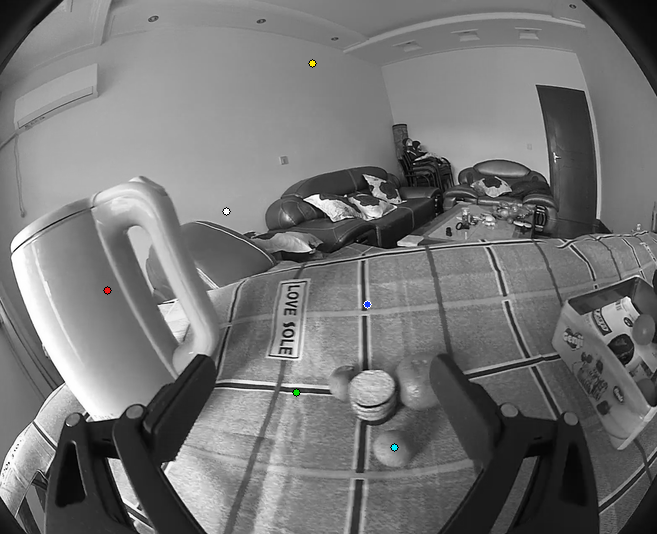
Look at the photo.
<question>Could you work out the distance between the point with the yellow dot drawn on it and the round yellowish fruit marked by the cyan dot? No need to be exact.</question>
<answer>My estimate is 12 feet.</answer>
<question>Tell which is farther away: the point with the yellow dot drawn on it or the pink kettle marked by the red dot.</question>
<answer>The point with the yellow dot drawn on it lies farther out.</answer>
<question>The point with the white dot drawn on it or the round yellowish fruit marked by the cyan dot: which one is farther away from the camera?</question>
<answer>The point with the white dot drawn on it is farther.</answer>
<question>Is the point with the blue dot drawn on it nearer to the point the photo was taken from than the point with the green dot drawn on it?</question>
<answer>No</answer>
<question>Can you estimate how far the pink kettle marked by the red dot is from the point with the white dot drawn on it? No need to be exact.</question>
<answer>7 feet or so.</answer>
